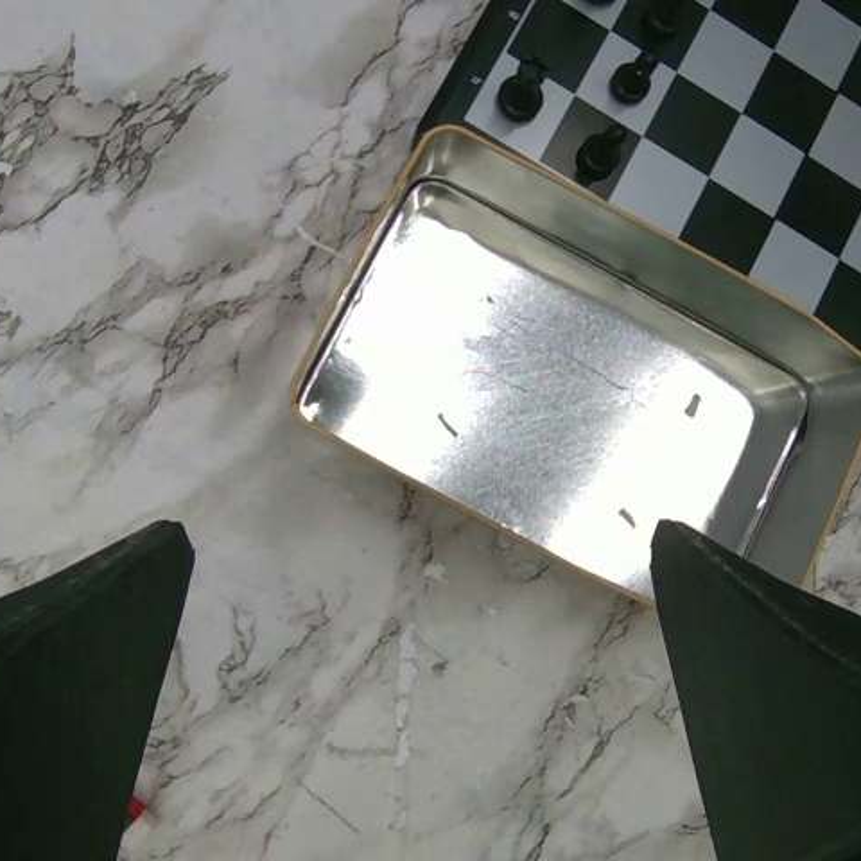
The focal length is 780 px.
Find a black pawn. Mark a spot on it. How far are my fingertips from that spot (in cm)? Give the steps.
Where the fingertips would meet: at (417, 538), depth: about 14.9 cm
Black pawn: at (630, 79), depth: about 30.1 cm
Forward = object depth - fingertip depth = 30.1 - 14.9 = 15.2 cm
Right of the fingertips: about 7.5 cm
Down from the fingertips: about -15.9 cm
Straight-line distance = sqrt(forward^2 + right^2 + down^2) = sqrt(15.2^2 + 7.5^2 + (-15.9)^2) = 23.2 cm
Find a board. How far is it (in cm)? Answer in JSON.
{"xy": [820, 117], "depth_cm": 32.1}
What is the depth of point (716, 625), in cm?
11.3
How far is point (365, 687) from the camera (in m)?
0.296
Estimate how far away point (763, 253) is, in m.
0.314
